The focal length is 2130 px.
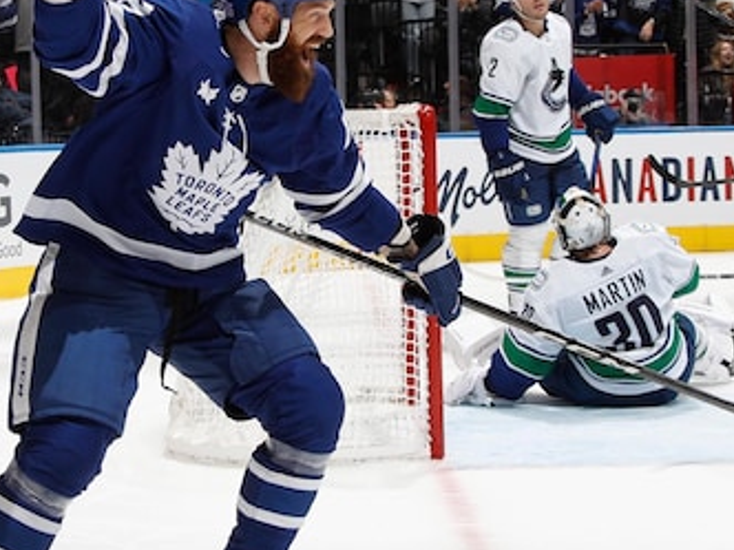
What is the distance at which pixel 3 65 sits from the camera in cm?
1105

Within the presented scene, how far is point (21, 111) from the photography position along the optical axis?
11.0m

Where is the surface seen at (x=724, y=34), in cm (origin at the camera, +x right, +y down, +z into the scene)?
(209, -141, 1241)

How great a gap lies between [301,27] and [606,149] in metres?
8.64

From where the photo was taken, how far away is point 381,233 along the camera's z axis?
3.62 metres

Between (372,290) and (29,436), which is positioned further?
(372,290)

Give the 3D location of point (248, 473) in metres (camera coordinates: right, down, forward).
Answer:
(-0.19, 0.32, 3.48)

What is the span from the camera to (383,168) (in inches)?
232

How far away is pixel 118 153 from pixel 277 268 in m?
2.54

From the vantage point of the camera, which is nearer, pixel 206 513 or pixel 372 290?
pixel 206 513

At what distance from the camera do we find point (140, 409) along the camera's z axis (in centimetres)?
643

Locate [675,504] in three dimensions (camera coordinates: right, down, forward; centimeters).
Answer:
(70, 52, 479)

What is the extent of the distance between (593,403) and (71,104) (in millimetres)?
5714

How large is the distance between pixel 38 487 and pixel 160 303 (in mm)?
372

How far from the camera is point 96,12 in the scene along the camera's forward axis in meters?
3.01

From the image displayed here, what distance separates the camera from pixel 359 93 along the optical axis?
11977mm

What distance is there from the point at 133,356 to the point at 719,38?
9592 mm

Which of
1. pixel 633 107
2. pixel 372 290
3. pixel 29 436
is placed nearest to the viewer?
pixel 29 436

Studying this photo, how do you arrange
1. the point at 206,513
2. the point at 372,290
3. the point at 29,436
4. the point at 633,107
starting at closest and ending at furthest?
the point at 29,436
the point at 206,513
the point at 372,290
the point at 633,107

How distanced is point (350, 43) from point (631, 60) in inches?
65.5

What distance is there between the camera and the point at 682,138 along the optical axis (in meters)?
11.8

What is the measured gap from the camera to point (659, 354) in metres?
5.92

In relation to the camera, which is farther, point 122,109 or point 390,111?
point 390,111
